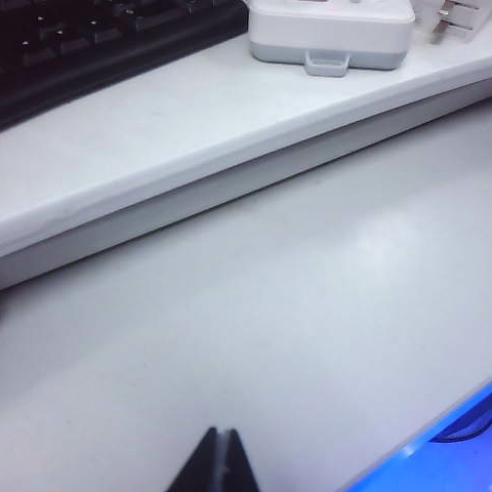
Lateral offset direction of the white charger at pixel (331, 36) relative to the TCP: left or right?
Right.
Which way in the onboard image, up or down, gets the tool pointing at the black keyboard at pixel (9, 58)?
Up.
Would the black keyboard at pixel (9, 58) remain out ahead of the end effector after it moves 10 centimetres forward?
Yes.
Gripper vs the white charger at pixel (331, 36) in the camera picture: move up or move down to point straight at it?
Up.
